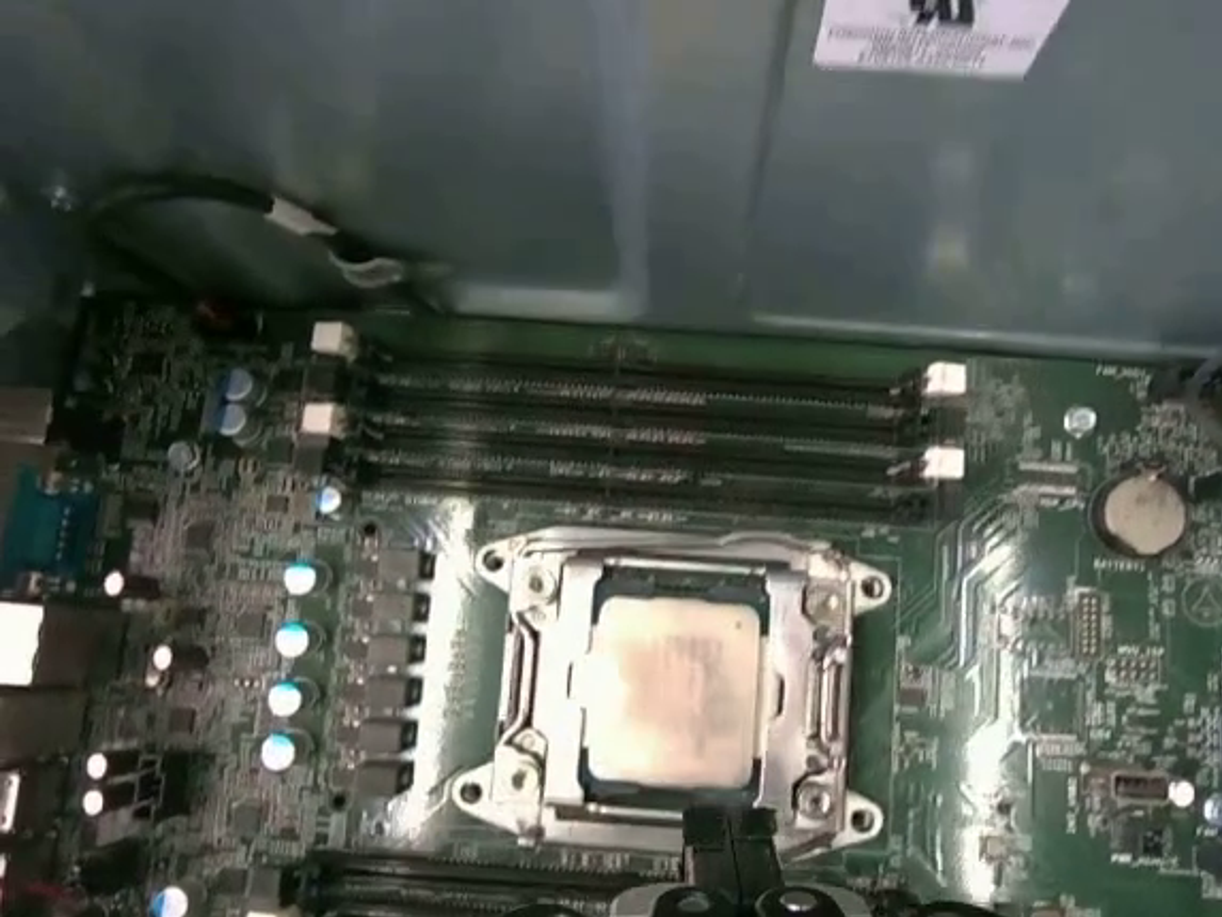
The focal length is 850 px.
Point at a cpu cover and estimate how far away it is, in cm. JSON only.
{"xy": [822, 692], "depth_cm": 20.1}
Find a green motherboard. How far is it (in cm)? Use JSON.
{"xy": [1024, 638], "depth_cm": 20.8}
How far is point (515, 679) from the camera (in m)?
0.20
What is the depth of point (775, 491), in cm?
21.1
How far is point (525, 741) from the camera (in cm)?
20.1
